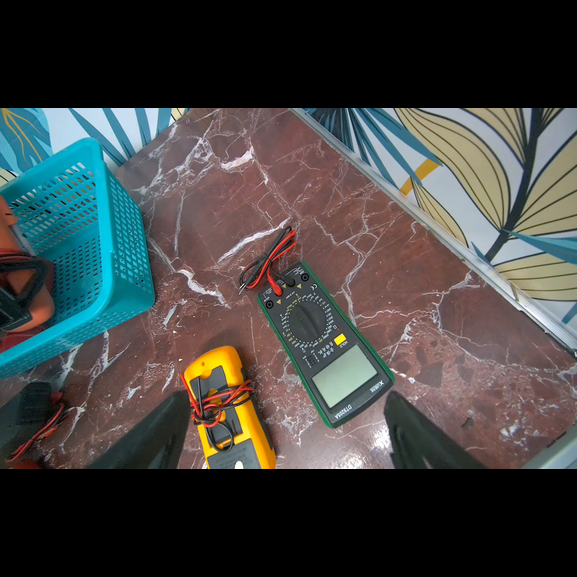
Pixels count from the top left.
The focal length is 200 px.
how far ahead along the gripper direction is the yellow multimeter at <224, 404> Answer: 8.2 centimeters.
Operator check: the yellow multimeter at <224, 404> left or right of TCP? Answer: Left.
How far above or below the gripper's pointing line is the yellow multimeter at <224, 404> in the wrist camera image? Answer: 12.1 centimeters down.
